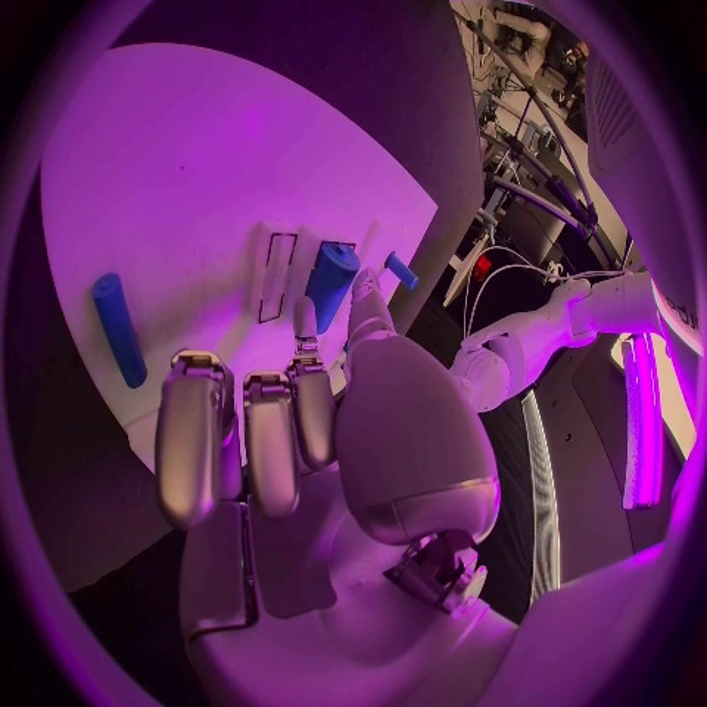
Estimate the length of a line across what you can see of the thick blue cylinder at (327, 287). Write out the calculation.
Real size ≈ 2.7 cm
Edge pixels: (308, 281), (345, 293)
Size in pixels = √((345 − 308)² + (293 − 281)²) = 39 px
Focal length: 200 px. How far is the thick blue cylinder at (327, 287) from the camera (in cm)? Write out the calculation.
Depth = focal length × real size / size in pixels = 200 × 2.7 / 39 = 13.8 cm
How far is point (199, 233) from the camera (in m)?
0.07
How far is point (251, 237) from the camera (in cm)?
9.9
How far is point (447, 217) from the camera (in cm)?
33.1
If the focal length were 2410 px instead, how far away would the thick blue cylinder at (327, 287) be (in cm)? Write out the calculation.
Depth = focal length × real size / size in pixels = 2410 × 2.7 / 39 = 166.8 cm
